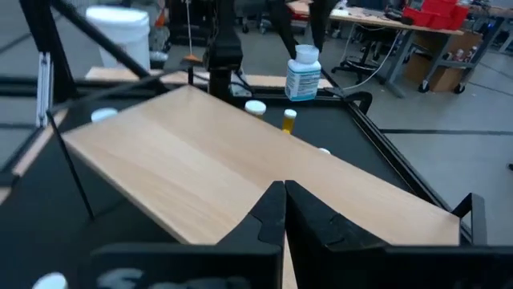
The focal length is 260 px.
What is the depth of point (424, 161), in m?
2.040
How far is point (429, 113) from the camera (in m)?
2.712
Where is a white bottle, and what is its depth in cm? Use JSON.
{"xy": [303, 72], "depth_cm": 40.3}
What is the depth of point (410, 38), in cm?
280.0
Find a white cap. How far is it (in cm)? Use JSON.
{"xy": [255, 107], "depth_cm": 55.6}
